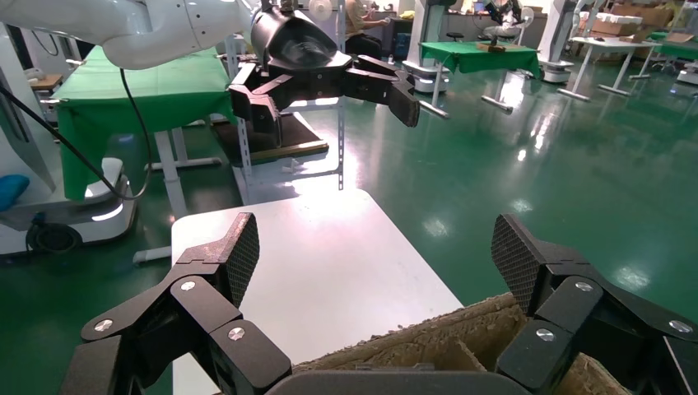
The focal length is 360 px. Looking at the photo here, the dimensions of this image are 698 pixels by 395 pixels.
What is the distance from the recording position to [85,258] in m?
1.771

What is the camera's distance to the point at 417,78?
4.516 m

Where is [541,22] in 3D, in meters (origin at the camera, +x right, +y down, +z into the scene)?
(3.638, -3.446, 6.838)

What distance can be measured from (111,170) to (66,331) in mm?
797

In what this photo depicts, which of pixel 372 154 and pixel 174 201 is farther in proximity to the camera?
pixel 372 154

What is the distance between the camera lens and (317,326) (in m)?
0.729

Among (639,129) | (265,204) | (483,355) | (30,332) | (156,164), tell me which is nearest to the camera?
(483,355)

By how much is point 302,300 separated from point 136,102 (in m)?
0.980

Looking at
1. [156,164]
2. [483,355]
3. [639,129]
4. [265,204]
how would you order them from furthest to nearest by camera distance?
1. [639,129]
2. [156,164]
3. [265,204]
4. [483,355]

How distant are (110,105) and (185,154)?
4.155ft

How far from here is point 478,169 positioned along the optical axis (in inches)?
115.01

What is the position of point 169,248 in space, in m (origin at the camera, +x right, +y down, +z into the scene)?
(-0.926, 0.239, 1.811)

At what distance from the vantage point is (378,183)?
2.627 metres

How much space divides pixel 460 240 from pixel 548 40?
5.290 meters

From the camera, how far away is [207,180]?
7.851 feet

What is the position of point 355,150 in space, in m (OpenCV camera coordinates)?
(0.028, -0.441, 3.076)

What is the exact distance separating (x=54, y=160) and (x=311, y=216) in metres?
1.539

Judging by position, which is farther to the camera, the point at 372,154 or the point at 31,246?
the point at 372,154

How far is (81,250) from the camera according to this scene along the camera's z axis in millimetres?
1820

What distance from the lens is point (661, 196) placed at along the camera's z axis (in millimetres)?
2757

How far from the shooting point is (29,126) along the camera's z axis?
5.211 ft

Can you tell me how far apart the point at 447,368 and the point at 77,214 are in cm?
191.8

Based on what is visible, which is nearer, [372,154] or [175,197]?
[175,197]
